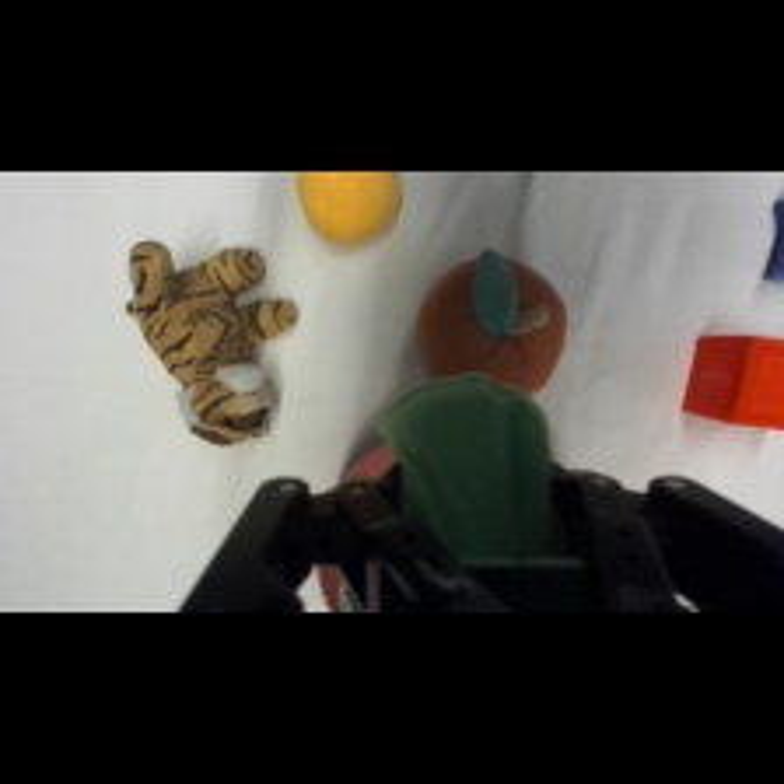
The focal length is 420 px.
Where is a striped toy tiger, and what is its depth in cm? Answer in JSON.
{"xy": [208, 337], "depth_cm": 25.5}
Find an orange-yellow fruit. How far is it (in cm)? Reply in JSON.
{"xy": [348, 201], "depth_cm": 25.4}
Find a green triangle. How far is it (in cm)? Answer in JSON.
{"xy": [474, 463], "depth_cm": 13.1}
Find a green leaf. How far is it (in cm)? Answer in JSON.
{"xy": [495, 327], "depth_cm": 24.3}
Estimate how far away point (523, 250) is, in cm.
30.6
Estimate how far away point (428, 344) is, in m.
0.269
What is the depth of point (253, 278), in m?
0.302
